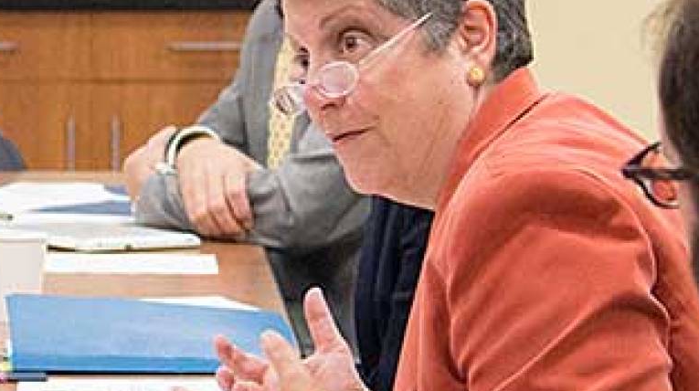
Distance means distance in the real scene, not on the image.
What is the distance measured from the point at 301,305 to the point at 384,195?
318cm

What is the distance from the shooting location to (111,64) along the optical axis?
45.8ft

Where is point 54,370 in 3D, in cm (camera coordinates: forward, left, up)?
(524, 33, -20)

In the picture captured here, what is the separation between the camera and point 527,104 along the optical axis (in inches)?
168

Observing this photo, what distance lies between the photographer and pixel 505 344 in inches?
146

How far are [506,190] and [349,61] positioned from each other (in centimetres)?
55

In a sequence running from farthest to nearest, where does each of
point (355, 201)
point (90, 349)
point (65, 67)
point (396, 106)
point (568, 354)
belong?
point (65, 67)
point (355, 201)
point (90, 349)
point (396, 106)
point (568, 354)

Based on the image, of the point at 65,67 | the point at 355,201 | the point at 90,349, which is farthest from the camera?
the point at 65,67

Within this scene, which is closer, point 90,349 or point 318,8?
point 318,8

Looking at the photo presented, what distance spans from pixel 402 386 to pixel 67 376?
107 cm

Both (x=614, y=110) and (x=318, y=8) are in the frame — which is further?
(x=614, y=110)

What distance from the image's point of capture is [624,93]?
34.5 feet

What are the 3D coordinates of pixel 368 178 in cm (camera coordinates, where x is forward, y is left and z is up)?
(443, -2, 2)

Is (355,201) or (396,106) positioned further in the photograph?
(355,201)

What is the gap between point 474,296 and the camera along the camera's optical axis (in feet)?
12.4

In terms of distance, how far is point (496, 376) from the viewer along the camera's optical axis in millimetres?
3729

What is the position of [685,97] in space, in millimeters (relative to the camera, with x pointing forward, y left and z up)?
(2772, -202, 59)

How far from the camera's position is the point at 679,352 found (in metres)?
3.80

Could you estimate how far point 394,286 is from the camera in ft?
20.1

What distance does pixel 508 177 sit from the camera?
12.5 ft

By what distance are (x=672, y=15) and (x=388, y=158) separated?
5.07 feet

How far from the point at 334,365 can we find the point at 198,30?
9.65m

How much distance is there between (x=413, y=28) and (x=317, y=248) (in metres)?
3.50
